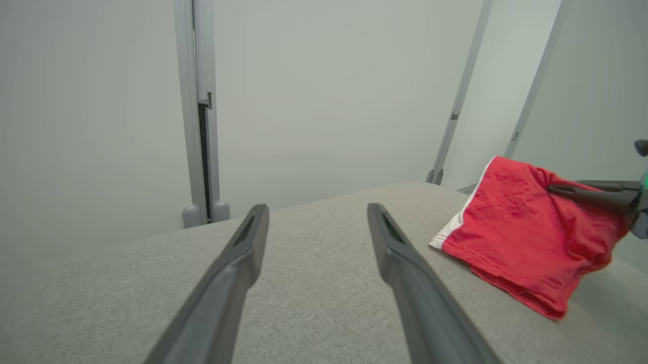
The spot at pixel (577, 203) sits 265 millimeters from the camera.
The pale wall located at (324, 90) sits 667 millimeters from the camera.
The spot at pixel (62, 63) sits 371 millimeters from the camera.
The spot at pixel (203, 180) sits 586 millimeters from the camera.
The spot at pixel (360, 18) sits 643 millimeters from the camera.
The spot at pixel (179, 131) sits 513 millimeters from the camera.
